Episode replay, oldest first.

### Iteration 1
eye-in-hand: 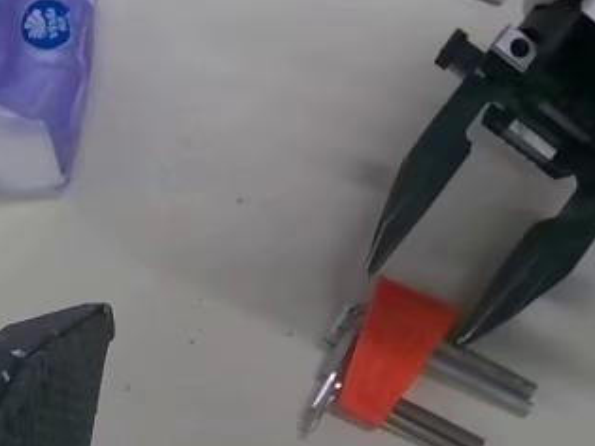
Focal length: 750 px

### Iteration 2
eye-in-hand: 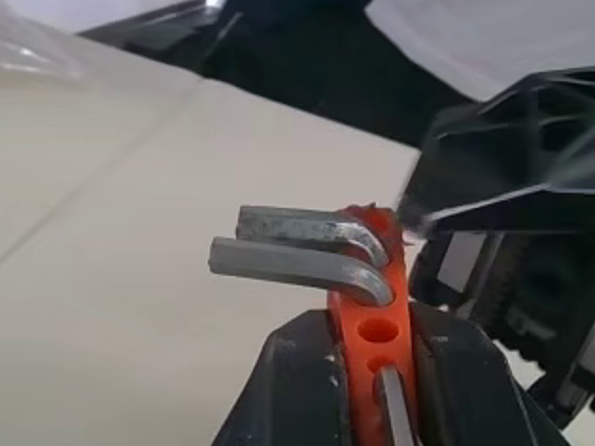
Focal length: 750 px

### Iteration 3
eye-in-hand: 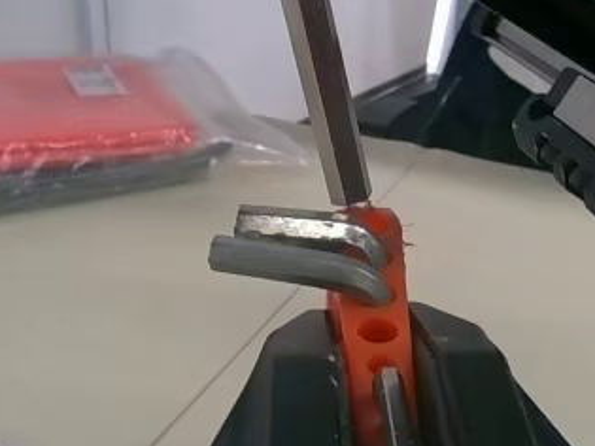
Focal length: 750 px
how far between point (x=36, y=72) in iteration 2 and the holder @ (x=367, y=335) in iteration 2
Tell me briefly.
Just about 59.8 centimetres.

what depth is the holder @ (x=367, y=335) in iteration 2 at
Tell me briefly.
Roughly 8.4 centimetres.

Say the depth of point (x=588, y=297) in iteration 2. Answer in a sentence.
It's 14.8 centimetres away.

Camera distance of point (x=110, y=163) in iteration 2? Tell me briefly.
Roughly 52.7 centimetres from the viewpoint.

